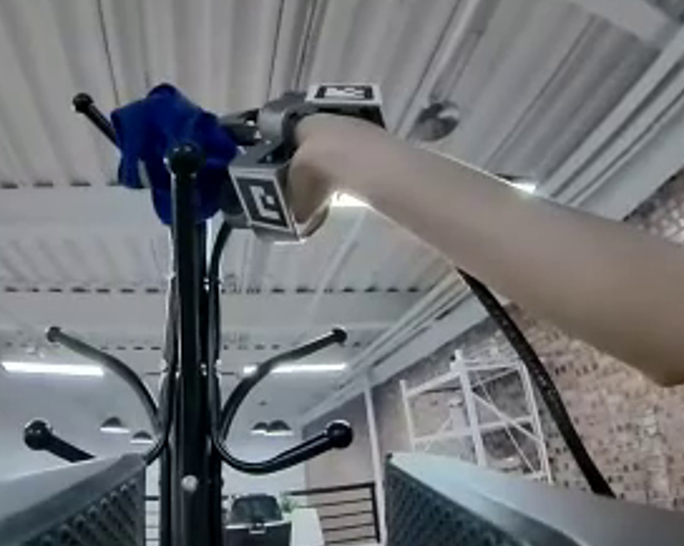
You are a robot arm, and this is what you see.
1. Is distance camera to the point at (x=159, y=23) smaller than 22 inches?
nope
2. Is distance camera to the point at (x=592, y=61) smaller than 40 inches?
nope
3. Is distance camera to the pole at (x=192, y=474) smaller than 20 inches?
yep
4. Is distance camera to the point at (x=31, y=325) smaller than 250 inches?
yep
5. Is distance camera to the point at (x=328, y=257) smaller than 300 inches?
yep
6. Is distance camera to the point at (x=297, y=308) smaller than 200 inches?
yep
